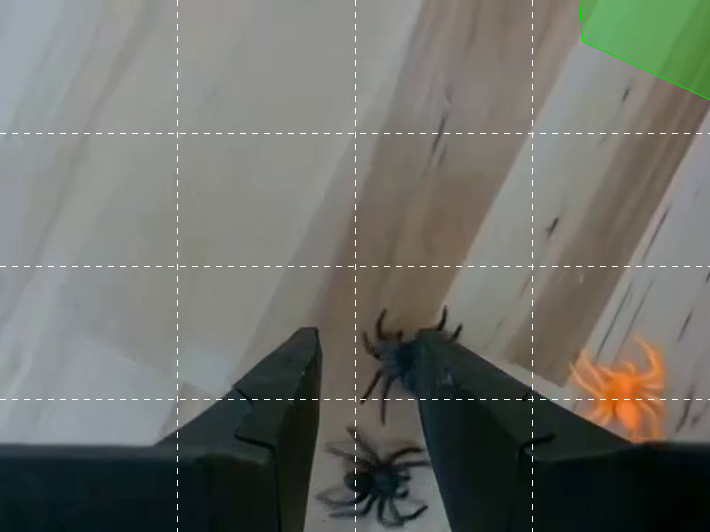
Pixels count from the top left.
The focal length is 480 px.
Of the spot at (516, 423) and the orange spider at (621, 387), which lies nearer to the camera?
spot at (516, 423)

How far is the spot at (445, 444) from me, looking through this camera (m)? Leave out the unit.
0.086

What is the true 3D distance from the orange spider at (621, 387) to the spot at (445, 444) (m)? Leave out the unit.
0.085

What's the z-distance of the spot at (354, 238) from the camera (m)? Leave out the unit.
0.135

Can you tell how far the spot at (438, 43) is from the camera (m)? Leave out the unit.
0.134

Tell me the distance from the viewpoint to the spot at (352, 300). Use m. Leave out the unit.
0.136

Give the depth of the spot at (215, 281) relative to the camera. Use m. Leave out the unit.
0.132

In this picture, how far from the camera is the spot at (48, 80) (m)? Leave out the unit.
0.125

